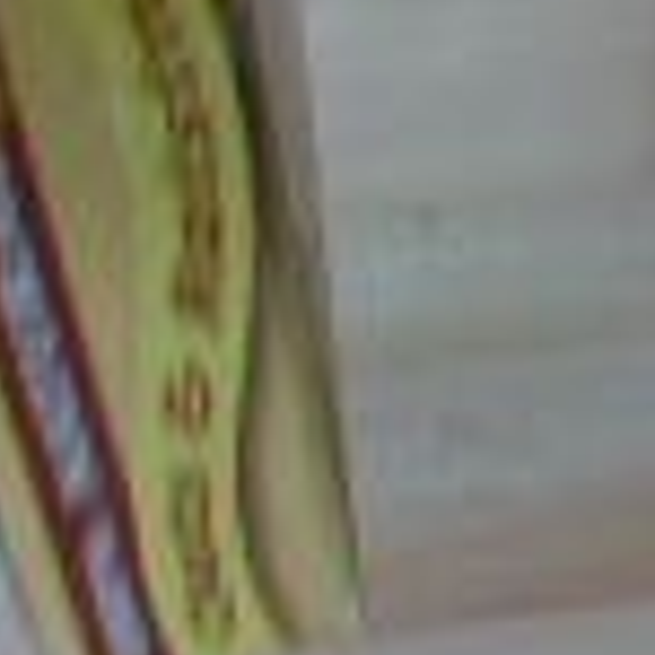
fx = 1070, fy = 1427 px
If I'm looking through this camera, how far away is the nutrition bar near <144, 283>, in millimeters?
100 mm, roughly.
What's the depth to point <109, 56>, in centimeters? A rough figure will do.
Its depth is about 9 cm.
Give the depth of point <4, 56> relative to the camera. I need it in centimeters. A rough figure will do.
The depth is 9 cm.
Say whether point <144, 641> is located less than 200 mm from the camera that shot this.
Yes
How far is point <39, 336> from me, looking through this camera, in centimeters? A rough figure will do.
About 10 cm.
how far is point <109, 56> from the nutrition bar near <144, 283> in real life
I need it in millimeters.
That's roughly 17 mm.
